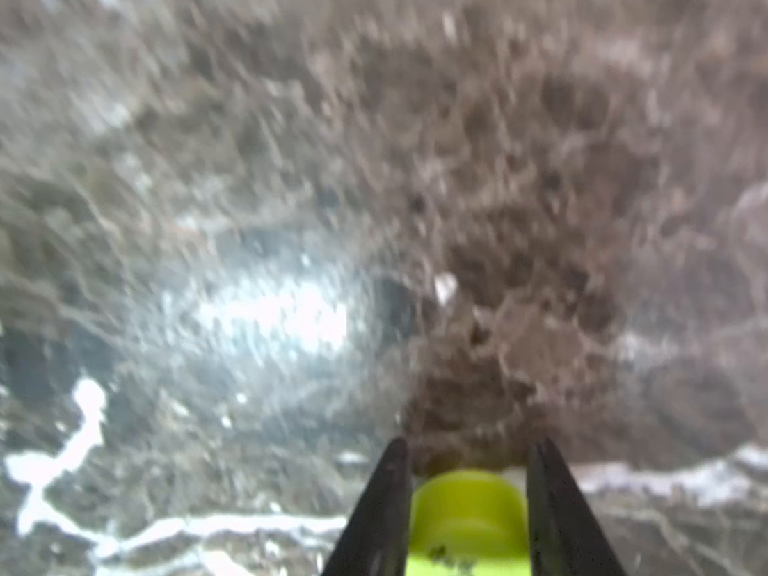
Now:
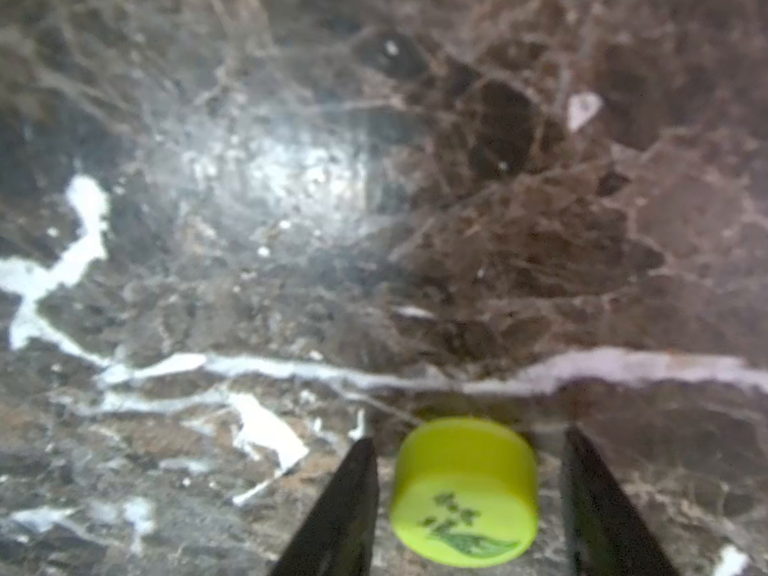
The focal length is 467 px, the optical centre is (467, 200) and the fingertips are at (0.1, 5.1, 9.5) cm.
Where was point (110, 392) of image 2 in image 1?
[100, 566]
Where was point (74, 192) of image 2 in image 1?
[79, 391]
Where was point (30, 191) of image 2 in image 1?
[46, 395]
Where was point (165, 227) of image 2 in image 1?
[149, 411]
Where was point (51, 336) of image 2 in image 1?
[53, 518]
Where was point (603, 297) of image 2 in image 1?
[498, 425]
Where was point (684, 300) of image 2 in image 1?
[561, 420]
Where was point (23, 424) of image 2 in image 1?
out of view
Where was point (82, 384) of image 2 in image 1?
[76, 561]
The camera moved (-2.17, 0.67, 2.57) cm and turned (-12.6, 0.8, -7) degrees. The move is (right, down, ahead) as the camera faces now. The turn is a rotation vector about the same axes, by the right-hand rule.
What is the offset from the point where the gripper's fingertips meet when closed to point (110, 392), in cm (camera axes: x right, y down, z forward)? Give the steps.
Match in image 1: (100, 566)
Lens distortion: small
With the camera's turn undone = (100, 566) rotated by (12.6, -0.8, 7) degrees = (103, 386)
Shift in x = 103 − 110 = -7 px, too small to triangulate
Estimated depth ≈ 9.8 cm
Right of the camera ≈ -7.5 cm
Down from the camera ≈ 3.7 cm
Offset = (right, down, depth) − fingertips = (-7.5, 3.7, 9.8) − (0.1, 5.1, 9.5) = (-7.6, -1.4, 0.3) cm
Would closing now pinch that exact spot? no
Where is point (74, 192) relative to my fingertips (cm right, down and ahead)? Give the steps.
Match in image 1: (79, 391)
Lens distortion: small, but non-square pixels can throw off triangulation
Estimated depth ≈ 7.5 cm
Right of the camera = (x − centre x) × depth ÷ focal length = (74 − 467) × 7.5 ÷ 467 = -6.3 cm
Down from the camera = (y − centre y) × depth ÷ focal length = (192 − 200) × 7.5 ÷ 467 = -0.1 cm
Offset = (right, down, depth) − fingertips = (-6.3, -0.1, 7.5) − (0.1, 5.1, 9.5) = (-6.4, -5.2, -2.0) cm
Would closing now pinch that exact spot? no
